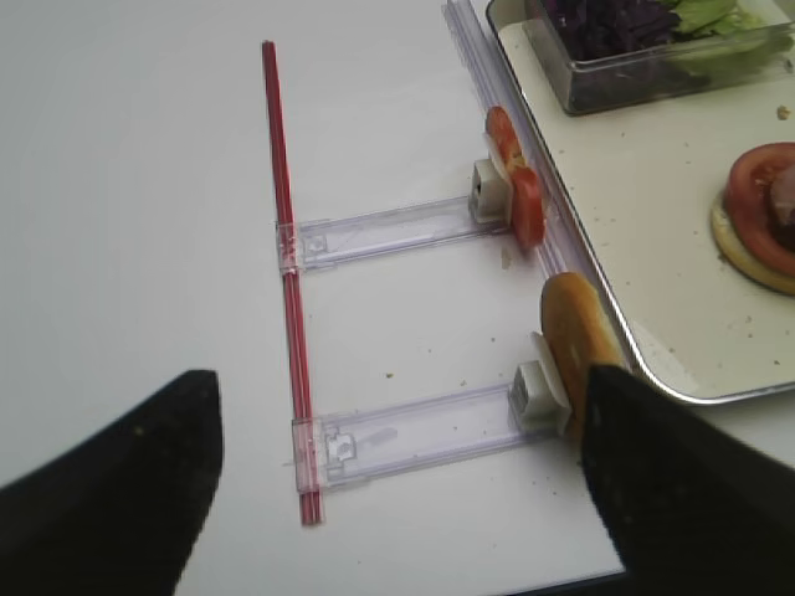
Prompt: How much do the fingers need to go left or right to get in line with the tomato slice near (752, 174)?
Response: right: 217 mm

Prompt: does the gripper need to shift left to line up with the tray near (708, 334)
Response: no

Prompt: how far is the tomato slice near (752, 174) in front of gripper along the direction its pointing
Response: ~265 mm

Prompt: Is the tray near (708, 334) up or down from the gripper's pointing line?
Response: down

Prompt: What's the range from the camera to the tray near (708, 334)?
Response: ~349 mm

